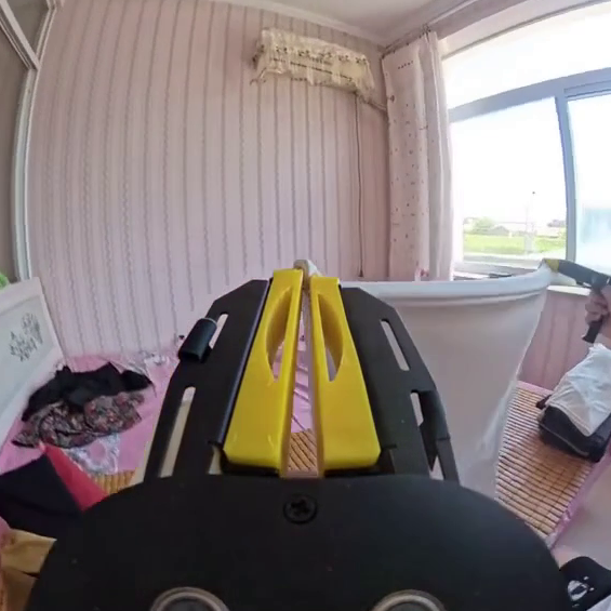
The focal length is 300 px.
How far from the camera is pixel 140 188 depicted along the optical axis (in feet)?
5.20

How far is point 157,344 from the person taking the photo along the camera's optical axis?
1.85 meters

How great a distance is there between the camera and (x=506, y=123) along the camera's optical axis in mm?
1613

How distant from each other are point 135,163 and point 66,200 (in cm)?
47.5

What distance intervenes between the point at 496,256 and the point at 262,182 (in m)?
1.75

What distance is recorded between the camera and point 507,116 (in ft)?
5.22

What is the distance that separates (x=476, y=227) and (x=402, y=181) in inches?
27.55

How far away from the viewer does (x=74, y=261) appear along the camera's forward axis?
58.73 inches

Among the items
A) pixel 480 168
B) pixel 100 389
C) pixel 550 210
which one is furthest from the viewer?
pixel 480 168

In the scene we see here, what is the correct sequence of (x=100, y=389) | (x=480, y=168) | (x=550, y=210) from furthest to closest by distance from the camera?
1. (x=480, y=168)
2. (x=550, y=210)
3. (x=100, y=389)

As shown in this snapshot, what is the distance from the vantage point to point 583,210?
51.58 inches

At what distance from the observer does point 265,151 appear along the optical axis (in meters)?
1.92

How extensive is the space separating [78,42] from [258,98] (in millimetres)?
1328

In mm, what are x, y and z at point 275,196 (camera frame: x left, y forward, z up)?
(215, 2027, 756)

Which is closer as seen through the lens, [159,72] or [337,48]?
[159,72]

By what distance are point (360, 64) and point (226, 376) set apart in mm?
2696

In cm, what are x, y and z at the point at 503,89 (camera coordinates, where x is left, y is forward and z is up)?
(-145.3, 156.0, 152.7)

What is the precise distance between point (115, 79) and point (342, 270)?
7.008 ft

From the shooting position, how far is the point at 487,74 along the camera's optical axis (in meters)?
1.63

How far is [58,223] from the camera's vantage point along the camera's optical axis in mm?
1392

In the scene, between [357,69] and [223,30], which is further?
[357,69]

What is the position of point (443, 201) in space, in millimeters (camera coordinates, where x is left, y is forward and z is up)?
(-1016, 2000, 739)
